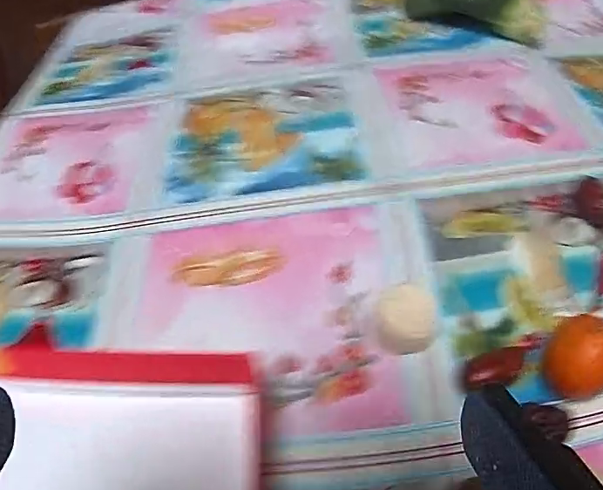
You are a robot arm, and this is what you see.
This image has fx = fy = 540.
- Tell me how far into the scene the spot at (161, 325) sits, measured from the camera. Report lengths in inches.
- 9.9 inches.
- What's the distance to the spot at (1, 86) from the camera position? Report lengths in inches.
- 50.1 inches.
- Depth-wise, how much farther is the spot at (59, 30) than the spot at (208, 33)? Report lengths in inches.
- 28.5 inches.
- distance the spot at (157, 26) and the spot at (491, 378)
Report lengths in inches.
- 18.4 inches.
